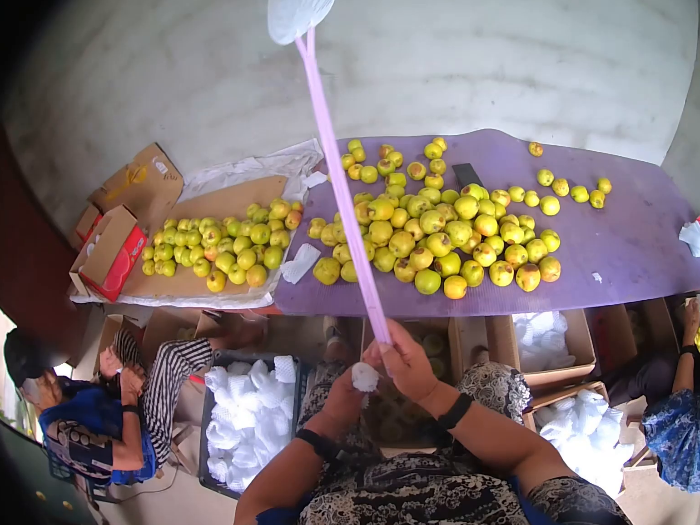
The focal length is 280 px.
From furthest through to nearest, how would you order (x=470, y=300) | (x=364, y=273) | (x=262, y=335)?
1. (x=262, y=335)
2. (x=470, y=300)
3. (x=364, y=273)

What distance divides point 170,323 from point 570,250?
1.60m

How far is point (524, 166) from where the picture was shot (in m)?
0.88

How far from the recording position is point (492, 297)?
599 mm

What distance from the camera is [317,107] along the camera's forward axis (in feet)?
0.97

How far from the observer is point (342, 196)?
0.33m

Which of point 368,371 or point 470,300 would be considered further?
point 470,300

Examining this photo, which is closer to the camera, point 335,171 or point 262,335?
point 335,171

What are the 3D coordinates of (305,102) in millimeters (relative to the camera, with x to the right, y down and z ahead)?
(-203, -640, 984)

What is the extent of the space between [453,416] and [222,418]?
0.69 m

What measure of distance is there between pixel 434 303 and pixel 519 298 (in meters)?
0.21

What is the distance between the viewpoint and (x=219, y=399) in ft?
2.27

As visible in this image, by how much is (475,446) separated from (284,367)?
55.0 cm

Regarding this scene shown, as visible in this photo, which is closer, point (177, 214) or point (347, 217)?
point (347, 217)

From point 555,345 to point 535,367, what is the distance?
111 millimetres

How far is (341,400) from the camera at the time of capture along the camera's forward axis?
0.44m

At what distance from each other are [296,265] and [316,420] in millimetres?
443

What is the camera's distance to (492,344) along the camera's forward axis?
30.08 inches

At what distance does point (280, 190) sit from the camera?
1099mm

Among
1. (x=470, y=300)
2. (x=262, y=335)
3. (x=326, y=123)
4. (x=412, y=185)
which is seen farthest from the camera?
(x=262, y=335)

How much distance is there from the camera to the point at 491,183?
2.707ft

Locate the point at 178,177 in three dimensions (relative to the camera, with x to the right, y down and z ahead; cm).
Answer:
(-103.0, -49.9, 137.1)

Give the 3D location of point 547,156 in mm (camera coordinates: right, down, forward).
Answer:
(820, -472, 906)
